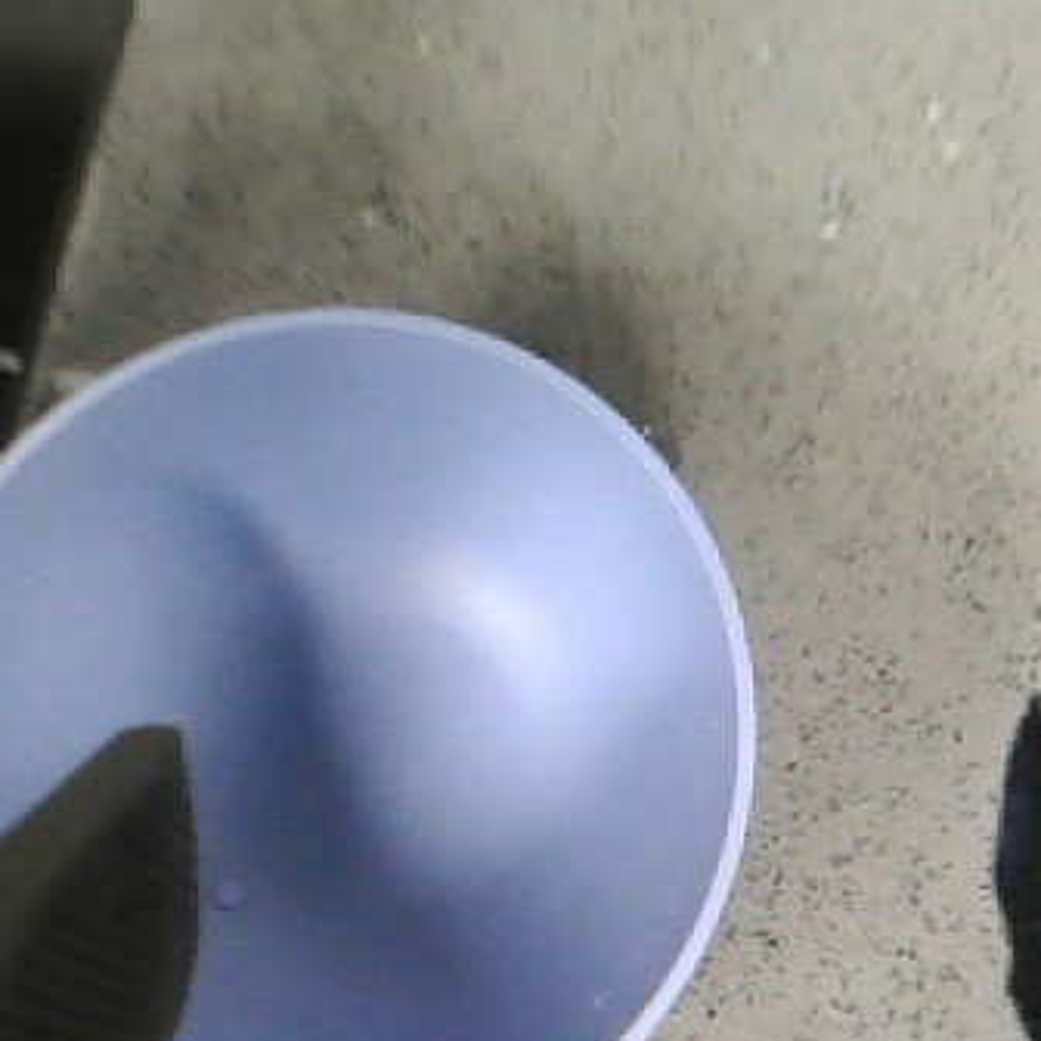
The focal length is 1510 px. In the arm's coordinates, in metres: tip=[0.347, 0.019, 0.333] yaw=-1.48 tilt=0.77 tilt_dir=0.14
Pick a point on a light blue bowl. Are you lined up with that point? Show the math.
Light blue bowl: at (413, 723)
Going straight down, the gripper lands at: (658, 947)
Error right in the picture: about -0.051 m
Error up in the picture: about 0.049 m
Picture right, in the arm's axes = (cos(yaw), sin(yaw)) = (cos(-1.48), sin(-1.48)) = (0.091, -0.996)
Picture up, in the arm's axes = (-sin(yaw), cos(yaw)) = (0.996, 0.091)
Move = error right * picture right + error up * picture up = -0.051 * (0.091, -0.996) + 0.049 * (0.996, 0.091) = (0.044, 0.055) m
New position = tip + move = (0.347, 0.019) + (0.044, 0.055) = (0.391, 0.074) m
Distance to move = sqrt(0.044^2 + 0.055^2) = 0.070 m
Lined up (within 0.02 m)? 0.070 >= 0.02, so no
